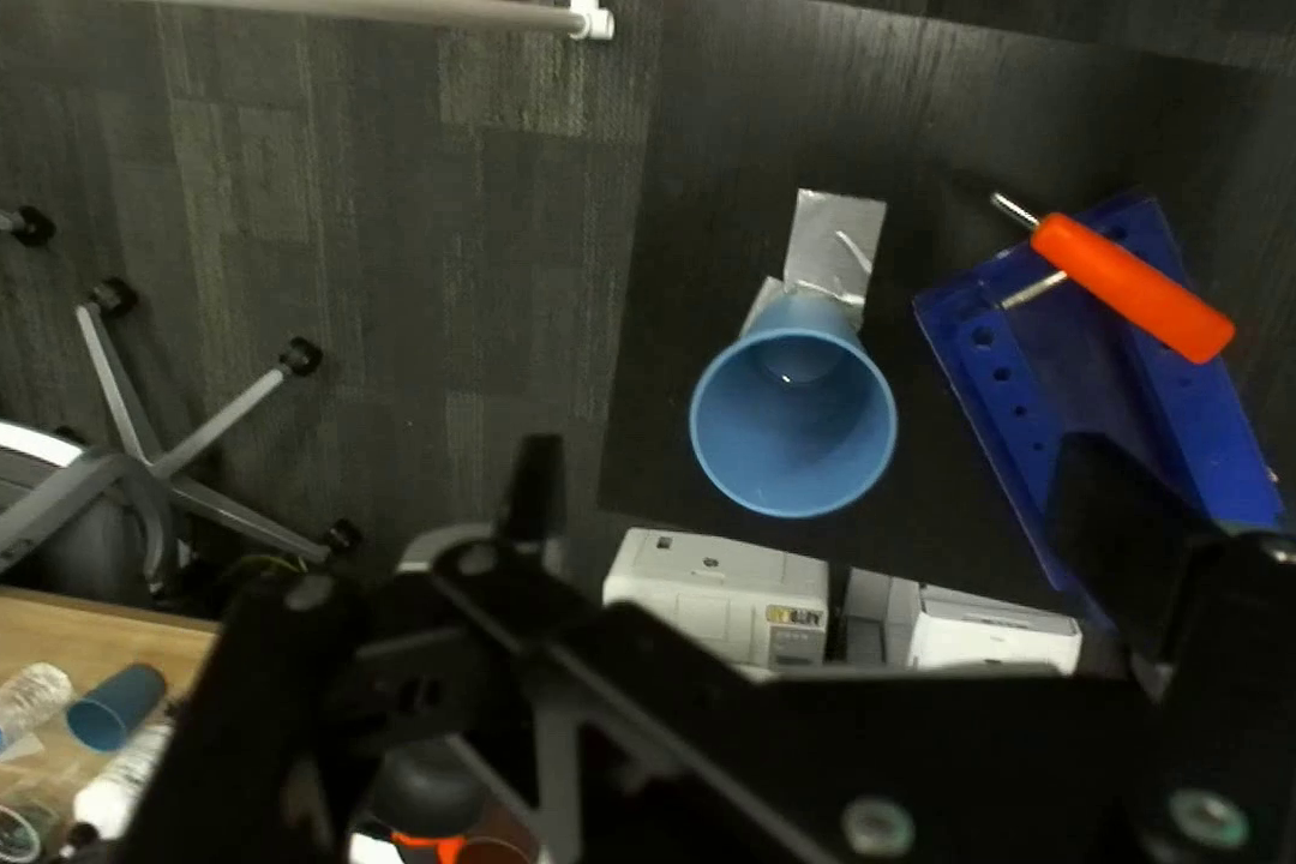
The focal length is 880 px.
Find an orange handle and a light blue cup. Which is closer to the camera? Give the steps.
Orange handle: pixel (1135, 289), depth ≈ 30.5 cm
Light blue cup: pixel (793, 412), depth ≈ 46.6 cm
Comparison: 30.5 < 46.6
Answer: orange handle
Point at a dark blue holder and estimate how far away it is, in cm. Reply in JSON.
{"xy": [1061, 343], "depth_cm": 45.0}
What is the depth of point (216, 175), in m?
1.438
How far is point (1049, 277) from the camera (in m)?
0.417
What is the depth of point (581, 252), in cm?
138.2
